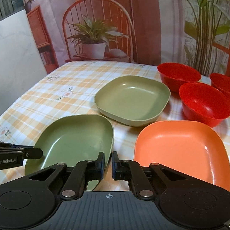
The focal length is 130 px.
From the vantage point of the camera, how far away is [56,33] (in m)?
0.628

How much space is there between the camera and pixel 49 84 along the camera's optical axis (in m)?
0.444

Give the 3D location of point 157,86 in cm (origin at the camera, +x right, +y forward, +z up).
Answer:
(10.2, 30.4, 7.0)

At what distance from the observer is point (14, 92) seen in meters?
0.857

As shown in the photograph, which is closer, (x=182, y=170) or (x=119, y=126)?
(x=182, y=170)

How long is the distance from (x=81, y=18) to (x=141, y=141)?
25.05 inches

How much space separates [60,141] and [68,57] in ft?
2.247

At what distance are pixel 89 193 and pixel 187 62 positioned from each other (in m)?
0.568

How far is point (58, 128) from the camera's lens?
0.698 ft

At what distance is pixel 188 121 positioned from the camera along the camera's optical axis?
19.8 cm

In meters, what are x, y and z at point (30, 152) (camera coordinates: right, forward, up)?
(-0.122, 0.160, -0.052)

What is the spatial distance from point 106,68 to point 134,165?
442mm

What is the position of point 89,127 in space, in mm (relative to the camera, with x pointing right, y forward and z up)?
(-41, 211, -20)

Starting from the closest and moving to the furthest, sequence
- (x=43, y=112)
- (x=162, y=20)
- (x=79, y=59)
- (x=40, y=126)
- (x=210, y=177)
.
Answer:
(x=210, y=177), (x=40, y=126), (x=43, y=112), (x=162, y=20), (x=79, y=59)

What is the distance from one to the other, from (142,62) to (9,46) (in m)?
0.955

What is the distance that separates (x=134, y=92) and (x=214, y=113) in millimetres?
202

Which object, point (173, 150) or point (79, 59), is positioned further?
point (79, 59)

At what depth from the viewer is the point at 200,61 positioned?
1.373 feet

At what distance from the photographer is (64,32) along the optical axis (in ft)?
1.991

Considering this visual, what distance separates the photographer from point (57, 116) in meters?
0.303

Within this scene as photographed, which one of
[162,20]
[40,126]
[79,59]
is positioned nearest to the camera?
[40,126]

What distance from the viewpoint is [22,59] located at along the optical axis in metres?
0.794

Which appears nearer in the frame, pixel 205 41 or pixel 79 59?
pixel 205 41
